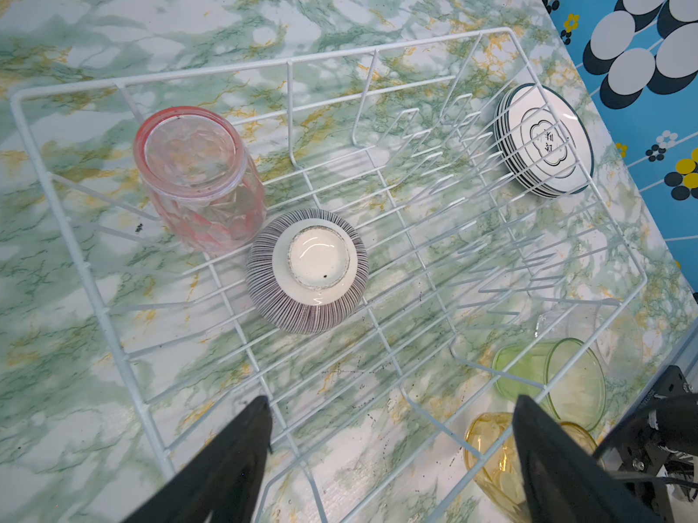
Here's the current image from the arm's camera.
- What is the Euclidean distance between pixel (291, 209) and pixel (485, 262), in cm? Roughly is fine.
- about 26 centimeters
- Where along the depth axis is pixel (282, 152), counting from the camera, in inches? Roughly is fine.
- about 13 inches
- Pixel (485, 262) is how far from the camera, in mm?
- about 379 millimeters
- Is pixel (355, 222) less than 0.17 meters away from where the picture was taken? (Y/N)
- N
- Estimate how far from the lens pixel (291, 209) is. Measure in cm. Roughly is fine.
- about 33 centimeters
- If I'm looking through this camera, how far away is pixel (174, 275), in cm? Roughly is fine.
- about 29 centimeters
